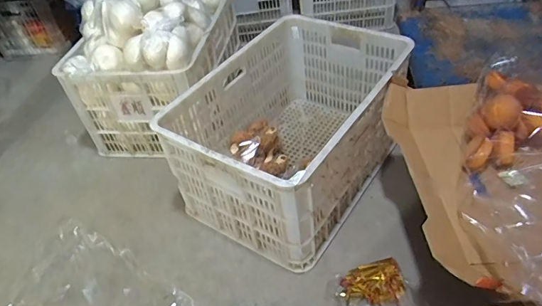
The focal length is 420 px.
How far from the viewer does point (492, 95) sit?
961 millimetres

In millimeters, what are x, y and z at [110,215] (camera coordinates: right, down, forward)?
(-481, 187, 1255)

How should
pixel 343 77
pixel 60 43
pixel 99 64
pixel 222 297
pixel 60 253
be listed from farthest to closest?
pixel 60 43, pixel 343 77, pixel 99 64, pixel 60 253, pixel 222 297

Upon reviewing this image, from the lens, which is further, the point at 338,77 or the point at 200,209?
the point at 338,77

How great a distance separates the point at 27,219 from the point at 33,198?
87 millimetres

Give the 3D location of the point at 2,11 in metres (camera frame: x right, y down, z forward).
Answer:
(-1.257, -0.665, 1.965)

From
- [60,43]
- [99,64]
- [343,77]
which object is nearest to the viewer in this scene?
[99,64]

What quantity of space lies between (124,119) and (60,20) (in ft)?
3.530

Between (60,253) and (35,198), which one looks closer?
(60,253)

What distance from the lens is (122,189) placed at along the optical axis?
131.9cm

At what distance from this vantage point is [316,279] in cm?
97.7

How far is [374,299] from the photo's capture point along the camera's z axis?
0.921 metres

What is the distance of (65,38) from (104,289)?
58.55 inches

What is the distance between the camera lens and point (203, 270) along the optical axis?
1.055 meters

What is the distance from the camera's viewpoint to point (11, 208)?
1.266m

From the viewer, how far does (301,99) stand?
152.1 cm

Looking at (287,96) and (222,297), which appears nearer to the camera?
(222,297)

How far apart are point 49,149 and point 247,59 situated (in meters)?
0.804

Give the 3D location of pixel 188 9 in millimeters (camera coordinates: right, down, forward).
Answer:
(-260, -450, 1307)

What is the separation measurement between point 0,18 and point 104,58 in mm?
1180

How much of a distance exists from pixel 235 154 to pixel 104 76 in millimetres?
435

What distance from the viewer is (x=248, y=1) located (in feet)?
5.942

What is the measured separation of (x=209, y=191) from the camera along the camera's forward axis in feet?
3.362
